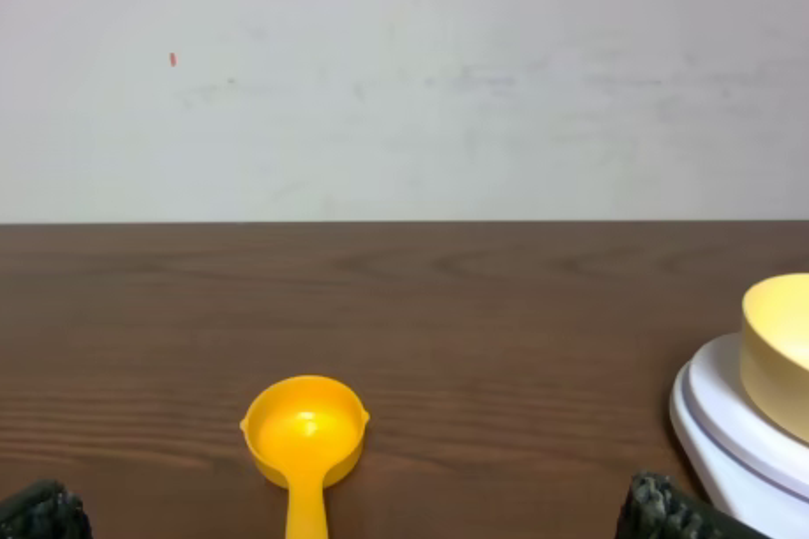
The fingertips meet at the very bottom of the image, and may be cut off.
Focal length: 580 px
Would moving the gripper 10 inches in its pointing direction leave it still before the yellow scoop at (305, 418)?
No.
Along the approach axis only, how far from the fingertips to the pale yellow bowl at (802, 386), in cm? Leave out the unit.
14.8
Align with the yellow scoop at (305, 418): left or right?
left
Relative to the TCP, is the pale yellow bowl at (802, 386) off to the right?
Yes.
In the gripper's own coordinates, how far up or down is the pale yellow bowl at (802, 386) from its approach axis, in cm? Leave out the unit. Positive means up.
-7.2
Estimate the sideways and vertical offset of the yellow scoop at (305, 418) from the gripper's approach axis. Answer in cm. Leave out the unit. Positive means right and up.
[-2.9, -13.1]
